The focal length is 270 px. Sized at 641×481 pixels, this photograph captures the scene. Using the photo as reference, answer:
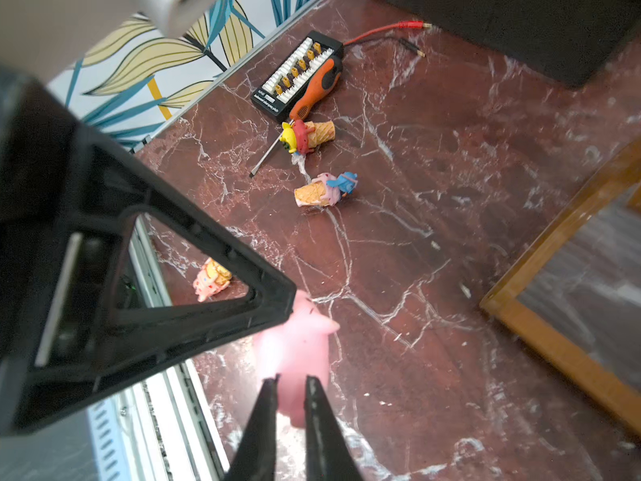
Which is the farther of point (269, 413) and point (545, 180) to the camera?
point (545, 180)

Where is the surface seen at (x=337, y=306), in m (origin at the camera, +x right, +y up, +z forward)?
(0.017, -0.068, 0.306)

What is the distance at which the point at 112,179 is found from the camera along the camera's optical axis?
0.184ft

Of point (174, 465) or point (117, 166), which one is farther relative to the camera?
point (174, 465)

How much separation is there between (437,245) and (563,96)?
213 millimetres

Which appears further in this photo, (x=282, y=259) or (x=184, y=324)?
(x=282, y=259)

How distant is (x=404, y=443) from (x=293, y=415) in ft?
0.713

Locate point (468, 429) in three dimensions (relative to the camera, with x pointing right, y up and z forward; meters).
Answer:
(0.128, -0.154, 0.255)

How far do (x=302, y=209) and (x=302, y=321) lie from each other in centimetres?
25.1

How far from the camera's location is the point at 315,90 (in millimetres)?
380

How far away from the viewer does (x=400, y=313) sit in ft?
0.963

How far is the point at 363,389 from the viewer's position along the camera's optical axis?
0.278m

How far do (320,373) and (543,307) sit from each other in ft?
0.862

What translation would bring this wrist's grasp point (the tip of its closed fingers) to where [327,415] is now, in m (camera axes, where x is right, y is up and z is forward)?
(0.012, 0.005, -0.020)

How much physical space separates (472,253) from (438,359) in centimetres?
10.6

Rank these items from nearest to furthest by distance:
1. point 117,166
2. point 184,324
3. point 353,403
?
1. point 117,166
2. point 184,324
3. point 353,403

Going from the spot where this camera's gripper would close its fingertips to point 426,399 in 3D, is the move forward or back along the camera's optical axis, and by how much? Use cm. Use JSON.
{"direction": "forward", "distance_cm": 17.1}

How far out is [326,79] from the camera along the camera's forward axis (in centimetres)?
37.8

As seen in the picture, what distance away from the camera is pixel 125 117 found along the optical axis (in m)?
0.475

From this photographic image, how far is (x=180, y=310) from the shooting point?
0.093 metres

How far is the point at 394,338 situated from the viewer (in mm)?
287

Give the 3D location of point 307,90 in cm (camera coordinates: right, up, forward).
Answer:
(-2.1, 20.0, 38.3)

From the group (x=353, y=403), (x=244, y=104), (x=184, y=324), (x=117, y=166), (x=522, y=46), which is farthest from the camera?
(x=244, y=104)

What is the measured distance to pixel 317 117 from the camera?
393 mm

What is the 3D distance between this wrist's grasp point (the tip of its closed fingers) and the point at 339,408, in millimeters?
212

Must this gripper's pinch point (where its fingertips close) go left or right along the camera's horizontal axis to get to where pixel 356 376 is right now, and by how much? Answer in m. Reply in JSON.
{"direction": "right", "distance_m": 0.045}

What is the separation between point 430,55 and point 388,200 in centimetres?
21.0
